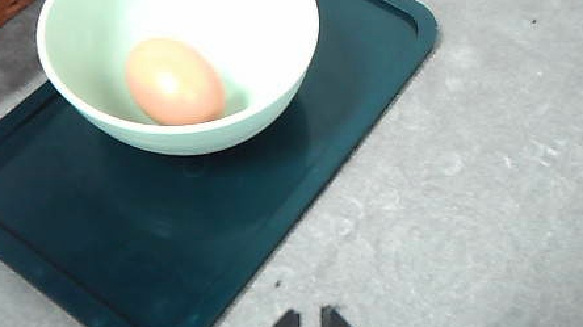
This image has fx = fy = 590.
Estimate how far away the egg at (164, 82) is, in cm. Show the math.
Physical size: about 4.7 cm
Edge pixels: (126, 82), (222, 82)
Size in pixels = 222 - 126 = 96 px
Distance = focal length * physical size / size in pixels = 590 * 4.7 / 96 = 28.9 cm
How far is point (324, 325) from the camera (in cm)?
11.8
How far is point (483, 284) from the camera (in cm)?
29.5
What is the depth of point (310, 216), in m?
0.309
